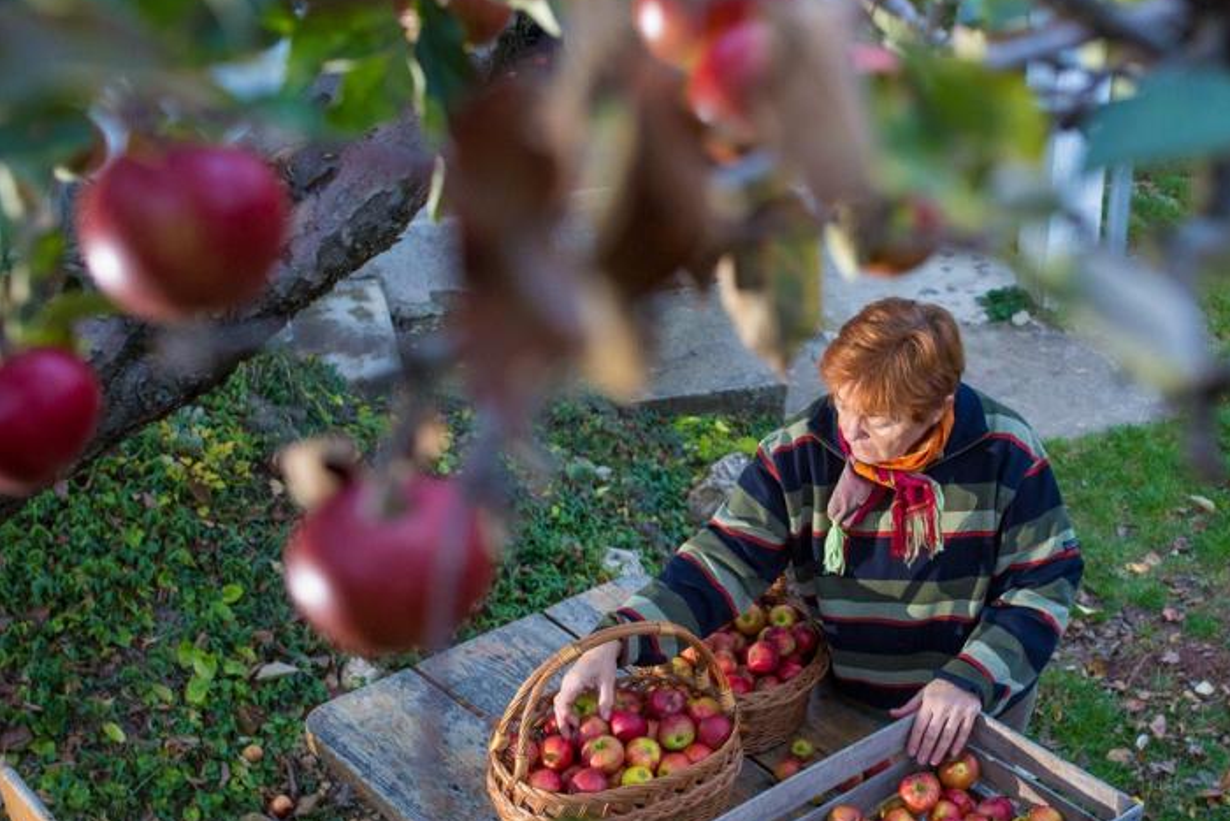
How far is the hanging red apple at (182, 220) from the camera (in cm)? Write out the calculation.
Edge pixels: (73, 228), (290, 228)
True size: about 8.1 cm
Size in the image = 290 - 73 = 217 px
Focal length: about 1560 px
Distance = focal length * true size / size in the image = 1560 * 8.1 / 217 = 58.2 cm
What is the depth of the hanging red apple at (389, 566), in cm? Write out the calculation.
Edge pixels: (282, 562), (496, 562)
True size: about 7.3 cm
Size in the image = 496 - 282 = 214 px
Distance = focal length * true size / size in the image = 1560 * 7.3 / 214 = 53.2 cm
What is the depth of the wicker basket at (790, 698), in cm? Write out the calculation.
Edge pixels: (739, 718), (828, 664)
True size: about 19.3 cm
Size in the image = sqrt((828 - 739)^2 + (718 - 664)^2) = 104 px
Distance = focal length * true size / size in the image = 1560 * 19.3 / 104 = 289.5 cm
